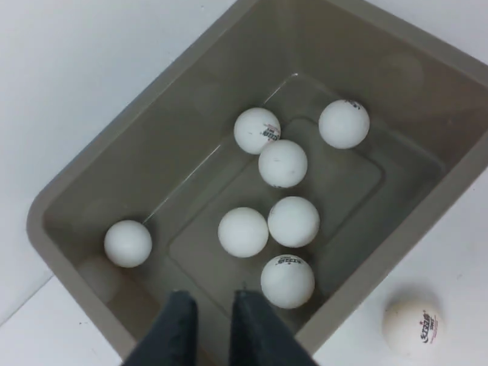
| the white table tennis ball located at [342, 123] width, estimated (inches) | 1.5 |
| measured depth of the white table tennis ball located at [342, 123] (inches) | 16.9 |
